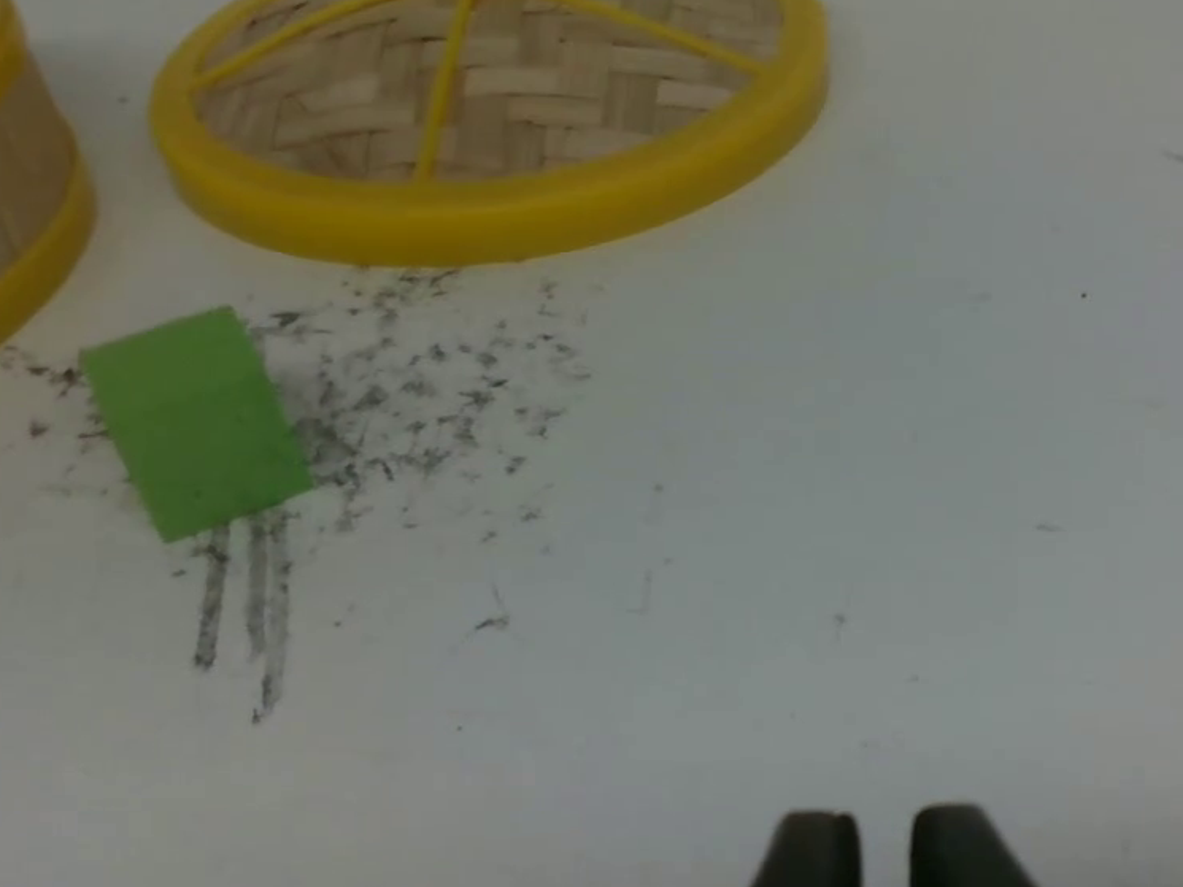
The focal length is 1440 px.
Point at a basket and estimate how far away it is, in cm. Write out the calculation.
Location: (440, 108)
Opposite edges: (153, 107), (820, 107)
Apparent size = 820 - 153 = 667 px
Actual size ≈ 18.1 cm
Distance = focal length * actual size / apparent size = 1440 * 18.1 / 667 = 39.1 cm
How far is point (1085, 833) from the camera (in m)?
0.23
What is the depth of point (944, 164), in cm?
38.4
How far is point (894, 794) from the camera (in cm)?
24.2
